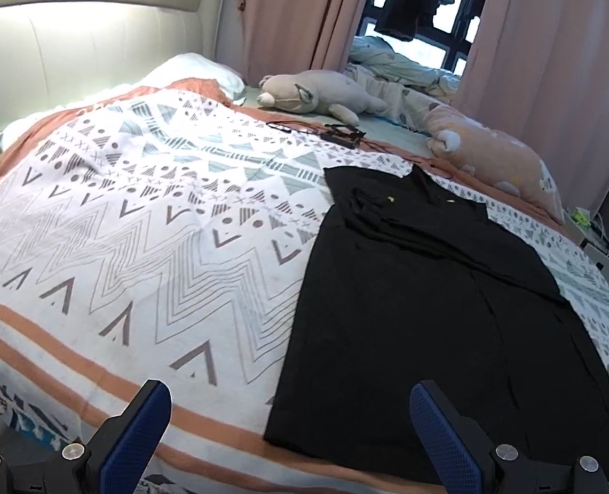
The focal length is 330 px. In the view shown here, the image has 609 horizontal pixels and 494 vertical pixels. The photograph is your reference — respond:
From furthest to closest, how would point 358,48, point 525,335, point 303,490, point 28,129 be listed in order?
point 358,48 > point 28,129 > point 525,335 > point 303,490

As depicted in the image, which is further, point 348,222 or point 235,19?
point 235,19

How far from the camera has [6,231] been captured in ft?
1.045

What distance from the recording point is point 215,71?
118.7 centimetres

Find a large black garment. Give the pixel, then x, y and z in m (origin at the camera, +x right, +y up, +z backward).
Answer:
[425, 316], at (0.143, -0.079, -0.365)

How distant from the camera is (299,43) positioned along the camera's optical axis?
1471 millimetres

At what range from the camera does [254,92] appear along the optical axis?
4.600 feet

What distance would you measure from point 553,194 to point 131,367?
58.84 inches

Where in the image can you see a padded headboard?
(19,50)

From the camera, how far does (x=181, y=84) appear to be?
0.982 meters

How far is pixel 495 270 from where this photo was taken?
0.518 metres

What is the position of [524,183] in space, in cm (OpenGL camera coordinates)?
(86.6, 28.2, -107.7)

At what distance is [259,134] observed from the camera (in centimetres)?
84.4

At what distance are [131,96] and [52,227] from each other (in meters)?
0.541

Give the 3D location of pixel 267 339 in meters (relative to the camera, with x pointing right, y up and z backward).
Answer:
(-0.033, -0.083, -0.289)

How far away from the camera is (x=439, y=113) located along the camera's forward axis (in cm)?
126.1

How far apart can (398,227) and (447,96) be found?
159.0 cm

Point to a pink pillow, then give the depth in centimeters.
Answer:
[494,156], 108.6 centimeters

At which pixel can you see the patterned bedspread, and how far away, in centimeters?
(115, 242), 35.1 centimeters

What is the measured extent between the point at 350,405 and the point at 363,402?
0.50 inches

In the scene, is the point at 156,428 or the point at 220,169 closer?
the point at 156,428
